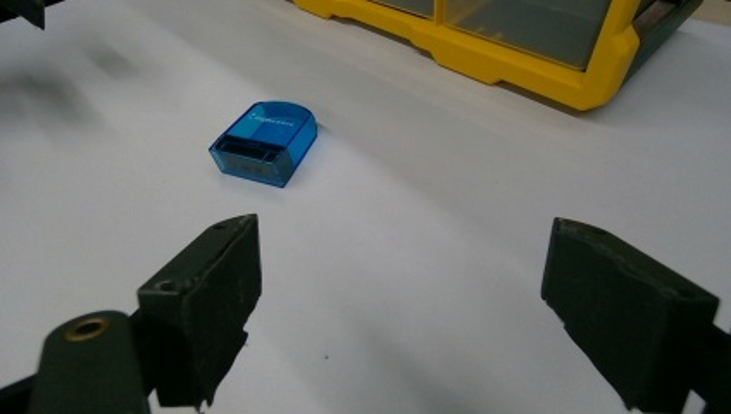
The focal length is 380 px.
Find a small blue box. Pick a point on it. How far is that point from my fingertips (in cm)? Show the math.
Where the fingertips would meet: at (394, 228), depth ~ 11.2 cm
Small blue box: at (259, 149), depth ~ 23.3 cm
Ahead = object depth - fingertip depth = 23.3 - 11.2 = 12.1 cm
Right of the fingertips ~ -7.4 cm
Down from the fingertips ~ -4.2 cm
Total distance = sqrt(ahead**2 + right**2 + down**2) = sqrt(12.1**2 + (-7.4)**2 + (-4.2)**2) = 14.8 cm
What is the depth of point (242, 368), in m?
0.170
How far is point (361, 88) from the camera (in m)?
0.292
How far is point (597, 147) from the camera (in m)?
0.227
